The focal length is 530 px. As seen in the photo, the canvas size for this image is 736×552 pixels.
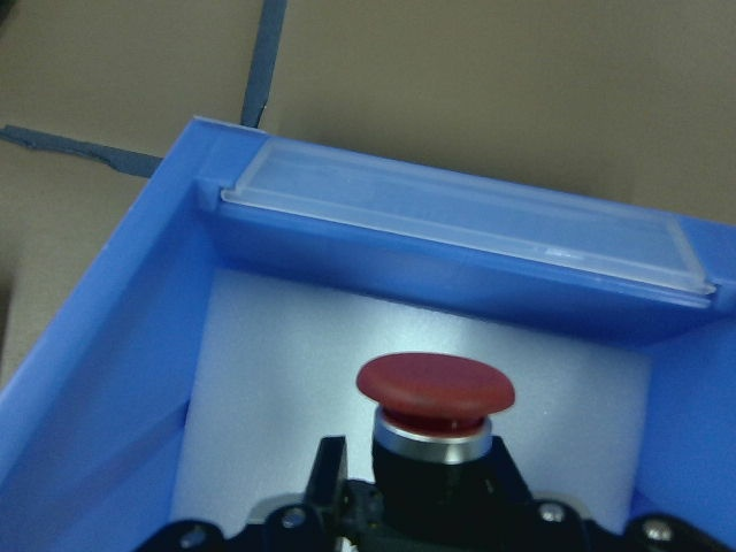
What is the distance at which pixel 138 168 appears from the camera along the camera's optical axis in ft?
0.78

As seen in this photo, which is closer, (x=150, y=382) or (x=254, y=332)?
(x=150, y=382)

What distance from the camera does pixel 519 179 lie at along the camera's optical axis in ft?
0.78

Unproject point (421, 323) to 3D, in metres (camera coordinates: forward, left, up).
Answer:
(0.207, -0.020, -0.018)

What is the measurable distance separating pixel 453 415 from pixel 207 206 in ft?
0.32

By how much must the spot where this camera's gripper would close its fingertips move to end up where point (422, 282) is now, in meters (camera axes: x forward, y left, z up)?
(0.029, -0.007, 0.055)

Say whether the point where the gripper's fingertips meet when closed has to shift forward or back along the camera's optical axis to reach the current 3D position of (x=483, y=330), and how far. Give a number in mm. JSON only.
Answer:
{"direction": "forward", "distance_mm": 47}

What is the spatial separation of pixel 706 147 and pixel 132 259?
0.24 m

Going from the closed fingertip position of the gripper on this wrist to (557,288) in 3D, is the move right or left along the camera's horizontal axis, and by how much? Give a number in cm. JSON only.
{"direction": "right", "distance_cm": 4.9}

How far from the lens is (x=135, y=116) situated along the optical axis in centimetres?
23.6

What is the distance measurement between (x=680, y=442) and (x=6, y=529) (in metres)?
0.20

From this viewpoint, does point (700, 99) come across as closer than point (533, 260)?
No

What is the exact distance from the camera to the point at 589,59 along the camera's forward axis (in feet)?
0.77

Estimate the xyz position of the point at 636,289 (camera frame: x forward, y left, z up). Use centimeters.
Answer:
(16.9, -8.4, -0.4)

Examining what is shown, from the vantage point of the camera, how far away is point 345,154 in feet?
0.62

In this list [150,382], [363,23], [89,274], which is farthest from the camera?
[363,23]

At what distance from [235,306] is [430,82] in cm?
12.8

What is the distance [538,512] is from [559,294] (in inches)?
3.34

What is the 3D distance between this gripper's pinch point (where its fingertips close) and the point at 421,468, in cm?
3.2

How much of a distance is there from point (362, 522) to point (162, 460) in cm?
9.5

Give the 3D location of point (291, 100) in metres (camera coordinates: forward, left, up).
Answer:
(0.235, 0.035, 0.077)

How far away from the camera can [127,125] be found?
23.6 cm

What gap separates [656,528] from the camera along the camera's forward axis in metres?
0.10

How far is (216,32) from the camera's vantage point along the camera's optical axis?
0.23 meters

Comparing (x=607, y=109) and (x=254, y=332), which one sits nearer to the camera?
(x=254, y=332)

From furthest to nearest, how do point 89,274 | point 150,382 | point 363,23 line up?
point 363,23 → point 150,382 → point 89,274

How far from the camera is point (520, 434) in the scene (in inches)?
8.16
